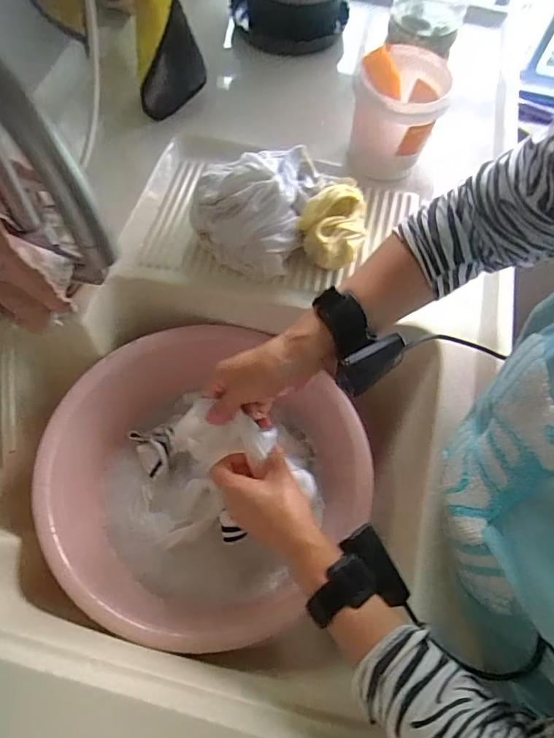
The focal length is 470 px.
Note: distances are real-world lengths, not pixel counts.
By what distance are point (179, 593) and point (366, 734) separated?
0.274m

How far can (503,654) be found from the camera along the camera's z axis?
1.150 feet

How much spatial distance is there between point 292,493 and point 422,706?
0.182 meters

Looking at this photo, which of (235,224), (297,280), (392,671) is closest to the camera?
(392,671)

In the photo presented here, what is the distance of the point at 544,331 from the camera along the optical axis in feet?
1.060

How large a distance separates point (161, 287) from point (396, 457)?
341 mm

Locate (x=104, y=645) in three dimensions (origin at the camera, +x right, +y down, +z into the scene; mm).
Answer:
(-160, 256, 419)

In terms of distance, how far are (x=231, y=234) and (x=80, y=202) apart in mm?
289

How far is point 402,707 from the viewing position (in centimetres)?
30.4

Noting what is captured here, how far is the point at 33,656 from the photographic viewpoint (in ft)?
1.230

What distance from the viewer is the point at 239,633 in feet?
1.486

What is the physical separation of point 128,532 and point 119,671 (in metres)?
0.211

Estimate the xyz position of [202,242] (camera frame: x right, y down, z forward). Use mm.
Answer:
(-92, -155, 597)

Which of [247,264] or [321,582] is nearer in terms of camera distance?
[321,582]

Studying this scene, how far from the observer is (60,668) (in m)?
0.371

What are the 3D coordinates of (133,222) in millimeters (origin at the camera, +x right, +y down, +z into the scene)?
(-183, -185, 615)

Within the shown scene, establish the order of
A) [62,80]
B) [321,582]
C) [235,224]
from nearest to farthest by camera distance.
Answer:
1. [321,582]
2. [235,224]
3. [62,80]

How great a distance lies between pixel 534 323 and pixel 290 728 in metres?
0.361

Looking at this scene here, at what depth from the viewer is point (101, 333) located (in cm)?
57.3

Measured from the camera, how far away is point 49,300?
0.466 m

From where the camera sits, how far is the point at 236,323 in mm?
616

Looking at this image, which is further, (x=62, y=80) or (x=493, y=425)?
(x=62, y=80)

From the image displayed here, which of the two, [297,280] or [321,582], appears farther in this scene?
[297,280]
